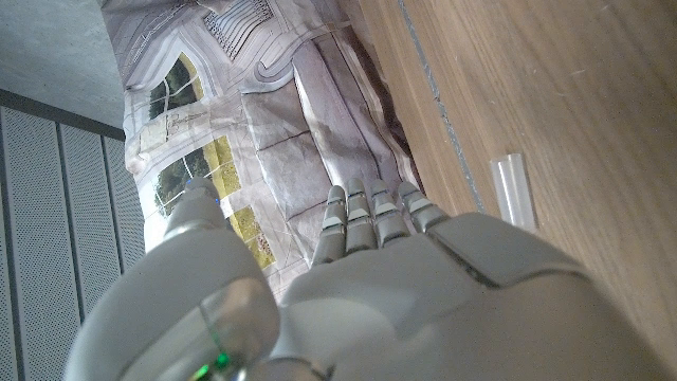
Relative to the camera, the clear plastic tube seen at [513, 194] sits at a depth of 8 inches.
